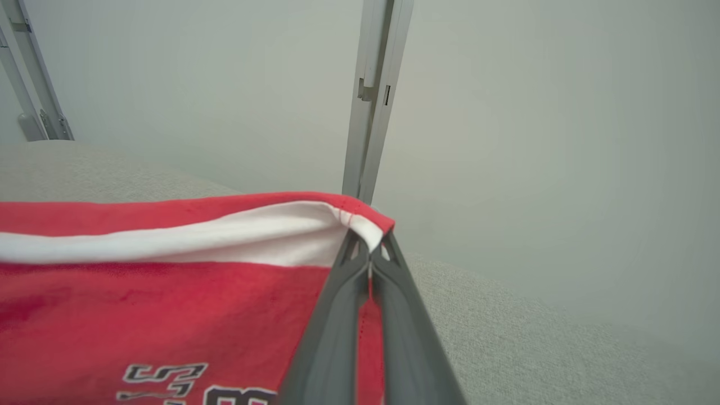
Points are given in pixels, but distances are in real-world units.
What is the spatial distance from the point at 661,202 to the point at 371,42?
572 mm

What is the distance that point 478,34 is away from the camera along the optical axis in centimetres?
42.9

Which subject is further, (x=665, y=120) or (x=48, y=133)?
(x=48, y=133)

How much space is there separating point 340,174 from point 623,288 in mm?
630

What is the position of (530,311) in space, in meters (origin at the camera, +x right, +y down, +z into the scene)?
(0.179, 0.116, 0.285)

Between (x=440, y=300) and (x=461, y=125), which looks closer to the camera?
(x=440, y=300)

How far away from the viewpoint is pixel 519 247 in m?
0.567

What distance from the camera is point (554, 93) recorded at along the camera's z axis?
432 millimetres

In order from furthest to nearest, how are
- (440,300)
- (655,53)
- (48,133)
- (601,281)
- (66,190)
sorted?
(48,133) > (601,281) > (655,53) > (66,190) > (440,300)

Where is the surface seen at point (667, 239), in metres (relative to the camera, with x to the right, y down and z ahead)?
(0.557, 0.070, 0.474)

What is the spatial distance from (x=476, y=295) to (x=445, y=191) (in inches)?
11.84

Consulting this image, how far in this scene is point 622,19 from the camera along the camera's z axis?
0.367 meters

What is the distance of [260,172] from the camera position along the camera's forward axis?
2.297 ft

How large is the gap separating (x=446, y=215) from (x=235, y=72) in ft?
1.792

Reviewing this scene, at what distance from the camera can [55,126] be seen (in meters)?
0.850

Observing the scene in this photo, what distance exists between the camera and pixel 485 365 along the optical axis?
22.2cm

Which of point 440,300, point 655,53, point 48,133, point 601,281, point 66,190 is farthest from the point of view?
point 48,133

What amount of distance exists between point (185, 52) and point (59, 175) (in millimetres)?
400

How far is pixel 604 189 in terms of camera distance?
471 mm

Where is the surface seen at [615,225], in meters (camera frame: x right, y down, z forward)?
(0.467, 0.045, 0.491)

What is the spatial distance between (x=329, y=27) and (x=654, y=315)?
86.4 cm

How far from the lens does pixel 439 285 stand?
29.7 centimetres

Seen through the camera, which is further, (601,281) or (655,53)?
(601,281)
